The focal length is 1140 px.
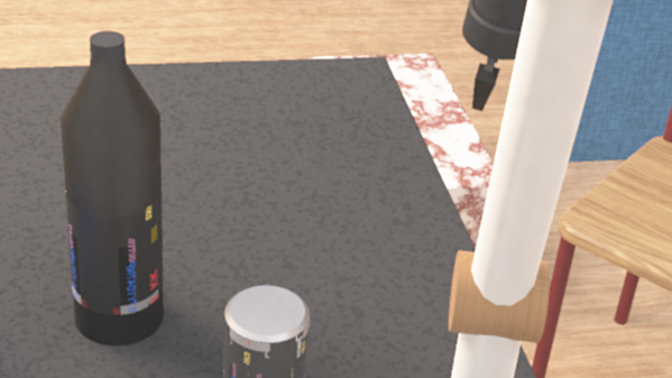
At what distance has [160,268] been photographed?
1091mm

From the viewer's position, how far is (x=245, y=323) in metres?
0.97

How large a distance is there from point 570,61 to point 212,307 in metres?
0.57

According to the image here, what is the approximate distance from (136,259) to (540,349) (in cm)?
120.7

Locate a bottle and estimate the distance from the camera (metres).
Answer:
(113,199), 1.001 metres

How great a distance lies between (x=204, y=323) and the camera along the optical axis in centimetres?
113.5

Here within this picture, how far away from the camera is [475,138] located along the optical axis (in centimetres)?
239.1

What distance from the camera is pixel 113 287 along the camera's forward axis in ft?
3.47

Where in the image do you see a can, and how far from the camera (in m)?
[264,355], 0.972 m

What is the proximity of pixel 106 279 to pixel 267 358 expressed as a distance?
0.602 feet

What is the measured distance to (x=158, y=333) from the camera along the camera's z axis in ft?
3.67

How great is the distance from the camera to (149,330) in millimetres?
1109

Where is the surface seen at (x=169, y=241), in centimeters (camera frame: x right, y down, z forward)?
(-18.2, 5.8, 124.0)

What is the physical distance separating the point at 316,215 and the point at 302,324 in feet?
1.08

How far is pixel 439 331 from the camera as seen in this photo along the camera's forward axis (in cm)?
115.2

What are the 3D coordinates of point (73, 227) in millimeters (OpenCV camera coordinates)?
(-241, 35, 1036)

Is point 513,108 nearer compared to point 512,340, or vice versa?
point 513,108
